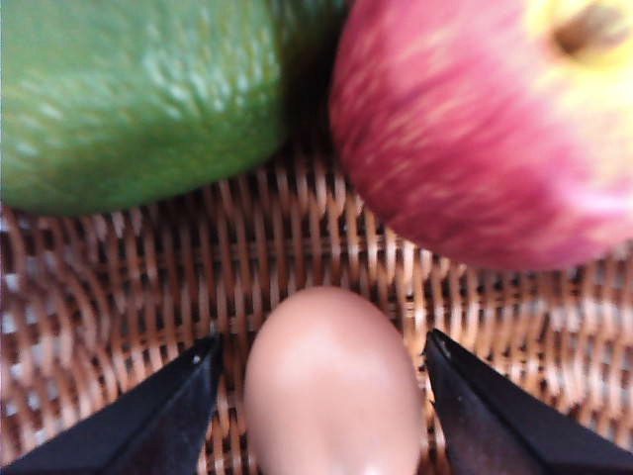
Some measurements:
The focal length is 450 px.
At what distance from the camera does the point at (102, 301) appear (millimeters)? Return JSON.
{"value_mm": 128}
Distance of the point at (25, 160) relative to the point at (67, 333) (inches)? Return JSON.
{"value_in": 2.4}
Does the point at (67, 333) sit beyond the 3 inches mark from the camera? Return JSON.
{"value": true}
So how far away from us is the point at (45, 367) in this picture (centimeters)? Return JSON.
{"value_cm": 11.6}
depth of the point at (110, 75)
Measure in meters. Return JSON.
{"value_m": 0.072}
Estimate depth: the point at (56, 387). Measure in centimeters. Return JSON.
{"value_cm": 11.8}
